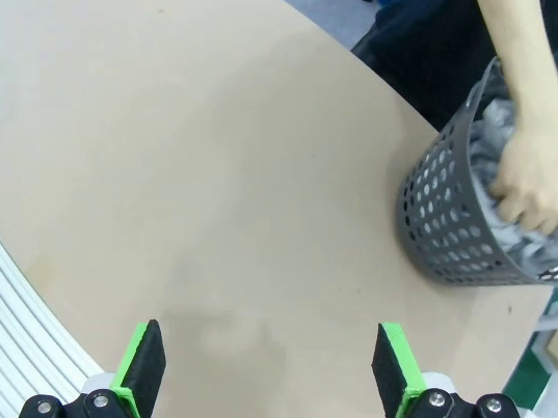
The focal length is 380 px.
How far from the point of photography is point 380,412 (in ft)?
1.40

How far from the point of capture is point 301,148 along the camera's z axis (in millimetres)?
514

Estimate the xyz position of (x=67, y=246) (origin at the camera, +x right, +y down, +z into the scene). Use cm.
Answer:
(-25.9, 4.4, 40.9)

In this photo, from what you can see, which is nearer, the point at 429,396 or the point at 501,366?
the point at 429,396

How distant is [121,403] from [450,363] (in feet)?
1.66

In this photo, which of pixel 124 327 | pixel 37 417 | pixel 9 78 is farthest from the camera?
pixel 9 78

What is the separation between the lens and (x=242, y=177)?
48.2 centimetres

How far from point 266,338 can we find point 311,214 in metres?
0.17

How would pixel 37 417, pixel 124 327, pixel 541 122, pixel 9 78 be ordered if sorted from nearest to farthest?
1. pixel 37 417
2. pixel 541 122
3. pixel 124 327
4. pixel 9 78

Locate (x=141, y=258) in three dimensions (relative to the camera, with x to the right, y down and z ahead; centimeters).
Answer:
(-16.3, 5.9, 42.5)

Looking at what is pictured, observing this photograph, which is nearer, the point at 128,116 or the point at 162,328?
the point at 162,328

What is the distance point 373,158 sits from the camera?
534 millimetres

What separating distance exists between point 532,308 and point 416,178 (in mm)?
343

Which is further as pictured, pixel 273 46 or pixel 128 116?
pixel 273 46

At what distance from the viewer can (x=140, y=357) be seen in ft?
0.34

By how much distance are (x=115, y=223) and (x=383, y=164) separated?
1.237 feet

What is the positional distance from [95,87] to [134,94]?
6.4cm

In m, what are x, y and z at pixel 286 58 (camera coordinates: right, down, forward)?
(0.012, -0.237, 0.559)

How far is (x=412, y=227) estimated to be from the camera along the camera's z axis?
453 mm

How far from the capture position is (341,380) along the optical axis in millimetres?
430

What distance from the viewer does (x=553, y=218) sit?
321 millimetres

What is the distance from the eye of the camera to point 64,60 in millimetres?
484

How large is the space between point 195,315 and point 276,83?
0.35 metres
